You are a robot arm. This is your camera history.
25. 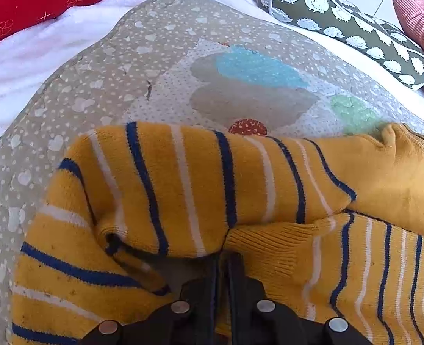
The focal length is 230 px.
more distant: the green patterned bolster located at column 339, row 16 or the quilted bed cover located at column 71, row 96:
The green patterned bolster.
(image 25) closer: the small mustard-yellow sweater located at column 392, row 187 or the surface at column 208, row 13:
The small mustard-yellow sweater located at column 392, row 187.
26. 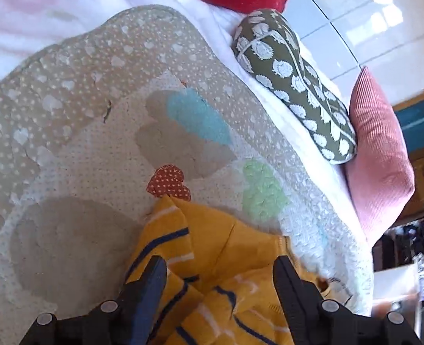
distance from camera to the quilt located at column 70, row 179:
154 mm.
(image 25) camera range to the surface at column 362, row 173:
145 mm.
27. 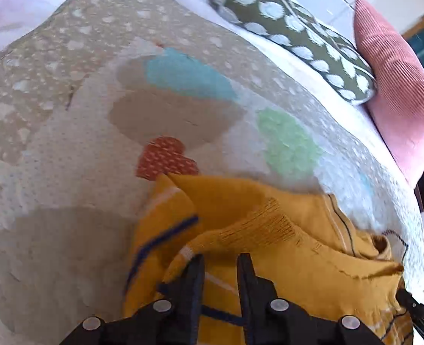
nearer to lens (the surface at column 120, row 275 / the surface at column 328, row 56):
The surface at column 120, row 275.
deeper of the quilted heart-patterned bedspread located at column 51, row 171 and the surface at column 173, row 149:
The surface at column 173, row 149.
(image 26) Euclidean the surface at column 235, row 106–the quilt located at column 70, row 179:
236 mm.
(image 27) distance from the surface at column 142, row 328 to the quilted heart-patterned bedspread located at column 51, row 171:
110 mm.
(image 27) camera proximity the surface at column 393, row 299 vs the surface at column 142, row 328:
The surface at column 142, row 328.
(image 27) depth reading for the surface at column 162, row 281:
103 mm.
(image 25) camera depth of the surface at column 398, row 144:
175 mm.
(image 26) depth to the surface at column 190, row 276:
177 mm.
